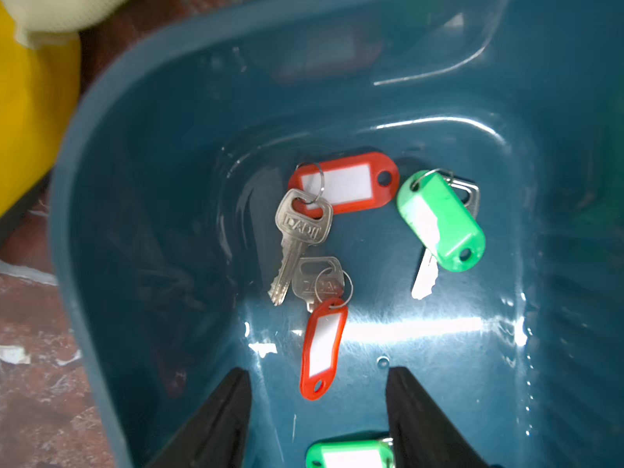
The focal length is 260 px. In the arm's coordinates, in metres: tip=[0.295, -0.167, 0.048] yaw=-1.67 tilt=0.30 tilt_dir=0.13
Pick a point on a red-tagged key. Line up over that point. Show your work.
Red-tagged key: at (323, 337)
Where the gripper would land: (321, 340)
Error right in the picture ≈ 0.000 m
Error up in the picture ≈ 0.001 m
Picture right, in the arm's axes = (cos(yaw), sin(yaw)) = (cos(-1.67), sin(-1.67)) = (-0.099, -0.995)
Picture up, in the arm's axes = (-sin(yaw), cos(yaw)) = (0.995, -0.099)
Move = error right × picture right + error up × picture up = 0.000 × (-0.099, -0.995) + 0.001 × (0.995, -0.099) = (0.001, 0.000) m
New position = tip + move = (0.295, -0.167) + (0.001, 0.000) = (0.296, -0.167) m
Length of the move = √(0.001² + 0.000²) = 0.001 m
Lined up to begin with (within 0.02 m)? 0.001 < 0.02, so yes
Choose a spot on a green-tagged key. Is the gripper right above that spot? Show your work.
Green-tagged key: at (437, 217)
Where the gripper would land: (321, 340)
Error right in the picture ≈ 0.047 m
Error up in the picture ≈ 0.053 m
Picture right, in the arm's axes = (cos(yaw), sin(yaw)) = (cos(-1.67), sin(-1.67)) = (-0.099, -0.995)
Picture up, in the arm's axes = (-sin(yaw), cos(yaw)) = (0.995, -0.099)
Move = error right × picture right + error up × picture up = 0.047 × (-0.099, -0.995) + 0.053 × (0.995, -0.099) = (0.048, -0.052) m
New position = tip + move = (0.295, -0.167) + (0.048, -0.052) = (0.343, -0.219) m
Length of the move = √(0.048² + (-0.052)²) = 0.071 m
Lined up (within 0.02 m)? 0.071 ≥ 0.02, so no
